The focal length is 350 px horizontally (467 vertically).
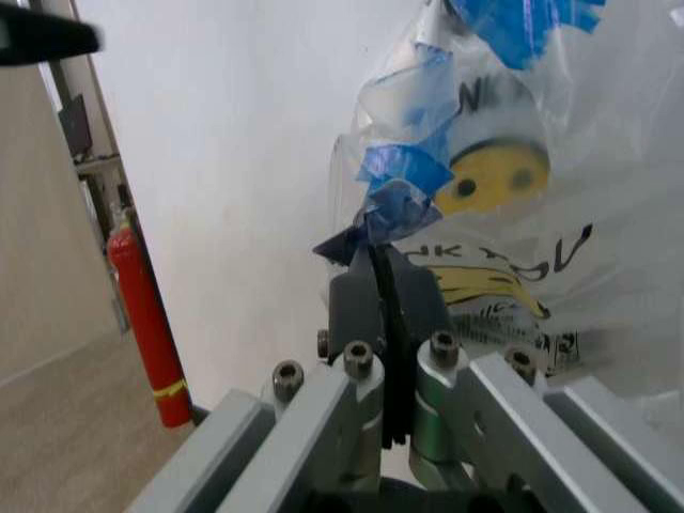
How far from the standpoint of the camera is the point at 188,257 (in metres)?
0.74

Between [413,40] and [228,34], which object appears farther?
[228,34]

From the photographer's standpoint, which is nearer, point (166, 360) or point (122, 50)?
point (122, 50)

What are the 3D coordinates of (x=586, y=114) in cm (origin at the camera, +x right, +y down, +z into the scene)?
(21.4, -9.4, 29.4)

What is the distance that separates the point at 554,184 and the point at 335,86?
0.871ft

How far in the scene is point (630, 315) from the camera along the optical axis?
1.044 feet

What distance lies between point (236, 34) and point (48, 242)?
5.309ft

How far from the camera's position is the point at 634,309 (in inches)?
12.44

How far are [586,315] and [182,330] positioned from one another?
808 mm

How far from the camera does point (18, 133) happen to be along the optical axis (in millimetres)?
1532

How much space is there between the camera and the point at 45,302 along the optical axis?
1579 millimetres

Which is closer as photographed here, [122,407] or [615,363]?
[615,363]

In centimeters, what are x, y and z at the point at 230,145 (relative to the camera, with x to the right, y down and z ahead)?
(-18.0, -14.3, 57.8)

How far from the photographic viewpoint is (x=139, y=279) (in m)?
0.87

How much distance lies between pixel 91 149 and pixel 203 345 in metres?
2.67

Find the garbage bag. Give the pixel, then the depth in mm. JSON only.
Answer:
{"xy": [513, 203], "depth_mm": 345}

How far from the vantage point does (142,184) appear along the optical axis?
769 millimetres

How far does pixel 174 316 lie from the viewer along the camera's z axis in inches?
33.33
